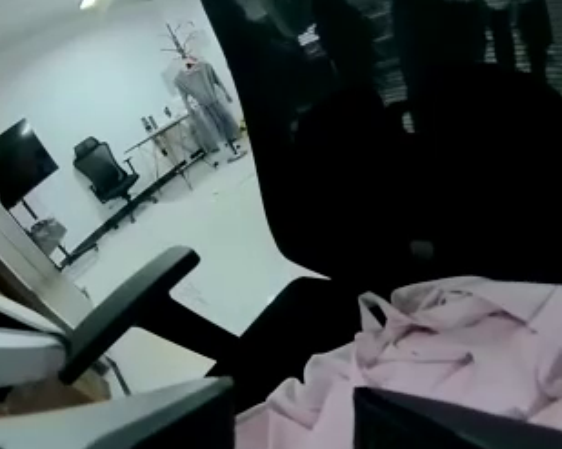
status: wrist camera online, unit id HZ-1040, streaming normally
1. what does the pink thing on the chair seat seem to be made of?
soft fabric
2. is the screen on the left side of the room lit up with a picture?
no, the screen looks dark.
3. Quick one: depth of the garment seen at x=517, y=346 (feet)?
~0.6 feet
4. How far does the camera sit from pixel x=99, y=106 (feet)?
~9.3 feet
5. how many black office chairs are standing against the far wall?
there's one black office chair by the far wall.
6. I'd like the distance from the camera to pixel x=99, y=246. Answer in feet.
~9.3 feet
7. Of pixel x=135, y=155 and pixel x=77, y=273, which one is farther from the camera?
Pixel x=135, y=155
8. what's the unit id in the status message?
HZ-1040
